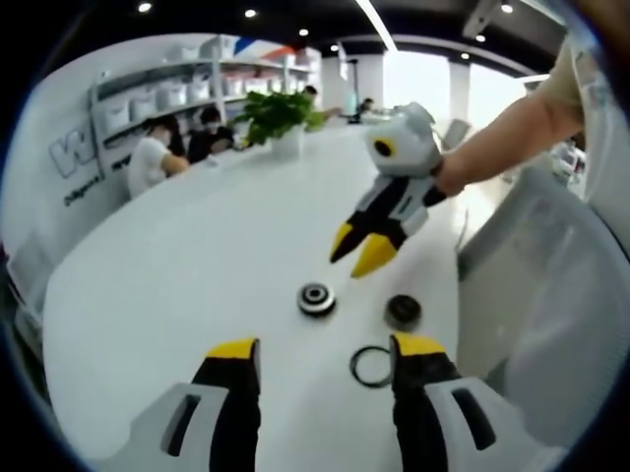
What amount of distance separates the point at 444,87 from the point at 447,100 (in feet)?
1.23

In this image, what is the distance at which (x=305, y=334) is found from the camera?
0.682ft

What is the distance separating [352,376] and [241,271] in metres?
0.21

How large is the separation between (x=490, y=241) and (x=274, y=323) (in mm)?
321

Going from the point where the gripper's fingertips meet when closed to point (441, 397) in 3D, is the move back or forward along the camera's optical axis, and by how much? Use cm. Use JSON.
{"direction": "back", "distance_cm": 6.9}

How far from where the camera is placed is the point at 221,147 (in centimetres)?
150.7

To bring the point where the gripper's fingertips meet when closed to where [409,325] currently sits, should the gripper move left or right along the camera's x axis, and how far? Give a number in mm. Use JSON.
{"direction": "right", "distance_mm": 87}

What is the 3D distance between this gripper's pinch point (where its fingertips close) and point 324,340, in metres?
0.10

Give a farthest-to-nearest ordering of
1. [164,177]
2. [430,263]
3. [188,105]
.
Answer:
[188,105]
[164,177]
[430,263]

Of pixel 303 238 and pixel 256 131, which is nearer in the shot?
pixel 303 238

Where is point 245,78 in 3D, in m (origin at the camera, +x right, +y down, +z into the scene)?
(-1.193, -2.592, 2.390)

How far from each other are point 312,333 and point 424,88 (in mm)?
5683

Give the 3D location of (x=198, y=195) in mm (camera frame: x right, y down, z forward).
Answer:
(-387, -148, 567)

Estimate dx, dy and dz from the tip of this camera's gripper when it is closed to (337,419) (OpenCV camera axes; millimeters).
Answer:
(10, 97, 18)

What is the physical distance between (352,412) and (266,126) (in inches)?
33.61

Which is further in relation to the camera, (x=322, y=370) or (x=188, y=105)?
(x=188, y=105)

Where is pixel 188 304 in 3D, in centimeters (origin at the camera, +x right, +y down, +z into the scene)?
(-18.5, 8.7, 24.1)

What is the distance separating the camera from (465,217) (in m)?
0.38

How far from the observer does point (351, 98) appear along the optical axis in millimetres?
1730

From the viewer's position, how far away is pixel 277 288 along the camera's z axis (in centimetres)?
26.3

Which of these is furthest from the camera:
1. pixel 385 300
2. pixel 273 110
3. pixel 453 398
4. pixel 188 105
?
pixel 188 105

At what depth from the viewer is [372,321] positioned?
21.6 centimetres

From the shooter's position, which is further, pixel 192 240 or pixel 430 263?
pixel 192 240

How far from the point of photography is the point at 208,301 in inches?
9.70

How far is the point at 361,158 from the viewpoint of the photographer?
2.378 feet

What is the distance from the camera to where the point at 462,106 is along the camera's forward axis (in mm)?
3413

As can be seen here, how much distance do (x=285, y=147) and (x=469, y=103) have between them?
541.8 cm
